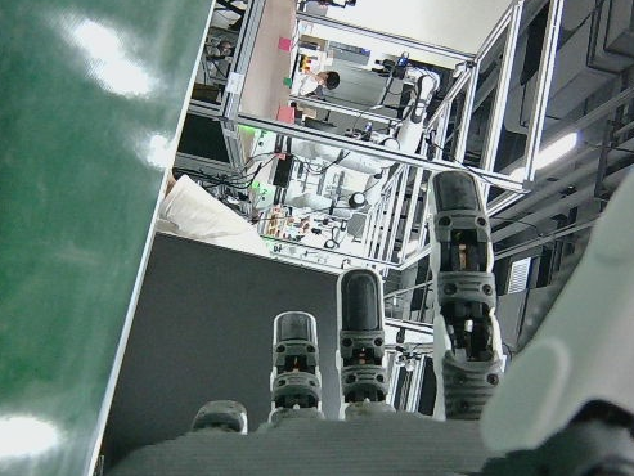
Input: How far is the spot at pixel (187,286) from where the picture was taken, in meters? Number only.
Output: 0.555
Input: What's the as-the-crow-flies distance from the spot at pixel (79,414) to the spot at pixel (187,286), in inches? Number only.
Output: 14.8
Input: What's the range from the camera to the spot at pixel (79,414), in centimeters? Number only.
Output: 18.1
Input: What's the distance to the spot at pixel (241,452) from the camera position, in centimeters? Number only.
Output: 8.9
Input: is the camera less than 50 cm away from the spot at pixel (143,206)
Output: Yes
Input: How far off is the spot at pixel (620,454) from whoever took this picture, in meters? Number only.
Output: 0.061
